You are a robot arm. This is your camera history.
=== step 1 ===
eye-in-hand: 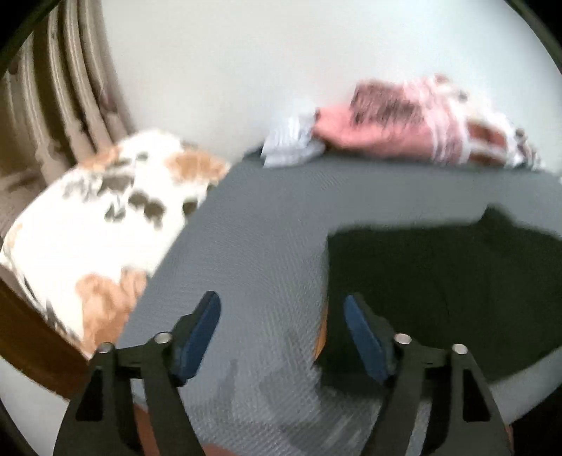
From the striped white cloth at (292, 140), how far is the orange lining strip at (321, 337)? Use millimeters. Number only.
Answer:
428
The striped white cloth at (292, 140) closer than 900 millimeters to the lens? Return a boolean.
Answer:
True
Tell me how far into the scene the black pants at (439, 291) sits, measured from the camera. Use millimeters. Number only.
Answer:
178
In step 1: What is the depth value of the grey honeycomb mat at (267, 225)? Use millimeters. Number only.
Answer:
337
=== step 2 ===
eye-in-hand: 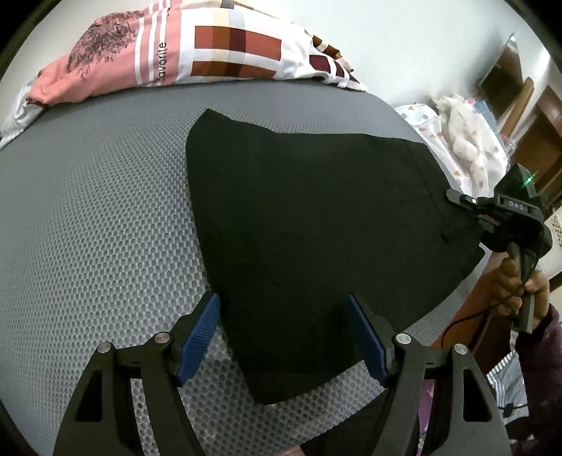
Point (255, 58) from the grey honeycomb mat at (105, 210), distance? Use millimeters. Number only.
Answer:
346
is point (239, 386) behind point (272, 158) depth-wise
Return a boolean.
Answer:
False
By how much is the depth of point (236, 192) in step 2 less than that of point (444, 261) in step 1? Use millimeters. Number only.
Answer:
39
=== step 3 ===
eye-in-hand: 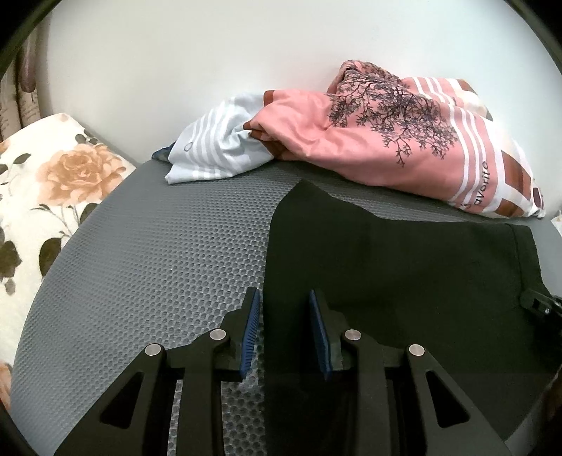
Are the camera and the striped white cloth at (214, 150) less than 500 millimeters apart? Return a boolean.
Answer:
True
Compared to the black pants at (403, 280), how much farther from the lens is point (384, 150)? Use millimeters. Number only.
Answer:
69
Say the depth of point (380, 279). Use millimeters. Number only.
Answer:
135
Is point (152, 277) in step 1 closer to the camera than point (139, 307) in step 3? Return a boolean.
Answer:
False
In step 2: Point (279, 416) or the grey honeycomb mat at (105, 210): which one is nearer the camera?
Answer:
point (279, 416)
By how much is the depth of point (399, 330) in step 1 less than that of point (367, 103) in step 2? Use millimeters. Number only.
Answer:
306
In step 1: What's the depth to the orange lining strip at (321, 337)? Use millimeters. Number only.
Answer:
183
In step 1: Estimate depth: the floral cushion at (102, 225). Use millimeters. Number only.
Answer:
290
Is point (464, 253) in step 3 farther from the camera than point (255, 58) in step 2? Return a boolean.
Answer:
False
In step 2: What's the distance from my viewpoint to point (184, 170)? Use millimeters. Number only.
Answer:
193
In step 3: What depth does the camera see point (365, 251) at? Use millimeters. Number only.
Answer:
148
